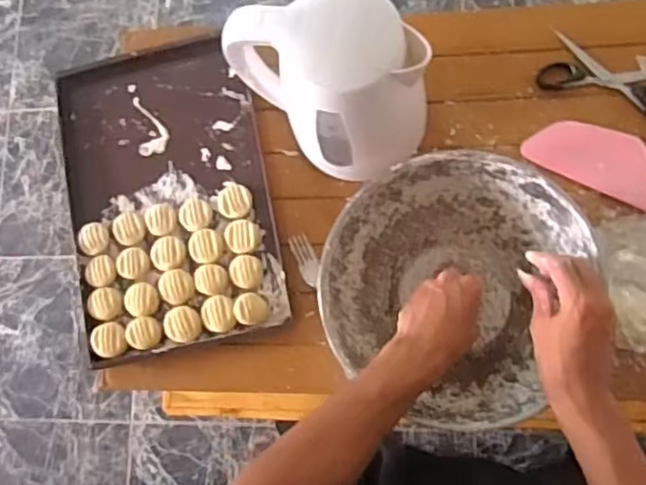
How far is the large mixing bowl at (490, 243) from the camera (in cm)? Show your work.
Edges: (319, 265), (601, 264)
Physical size ≈ 29.2 cm
Size in the image = √((601 - 319)² + (265 - 264)²) = 282 px
Focal length ≈ 640 px
Distance from the camera = focal length · physical size / size in the image = 640 · 29.2 / 282 = 66.3 cm
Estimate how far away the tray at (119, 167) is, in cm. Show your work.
Edges: (58, 75), (279, 269)
Physical size ≈ 35.0 cm
Size in the image = √((279 - 58)² + (269 - 75)²) = 294 px
Distance from the camera = focal length · physical size / size in the image = 640 · 35.0 / 294 = 76.2 cm
